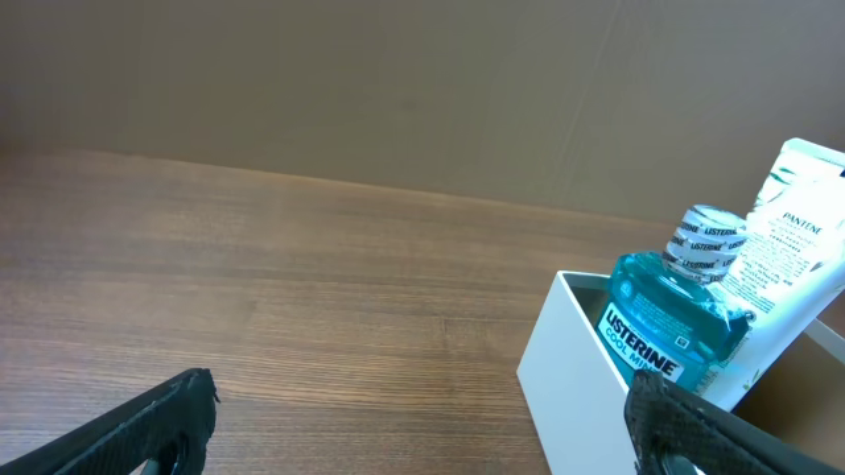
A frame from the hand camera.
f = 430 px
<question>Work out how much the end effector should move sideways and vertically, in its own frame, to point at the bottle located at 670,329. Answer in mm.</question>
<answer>right 139 mm, down 79 mm</answer>
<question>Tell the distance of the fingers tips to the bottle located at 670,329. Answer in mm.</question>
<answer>201 mm</answer>
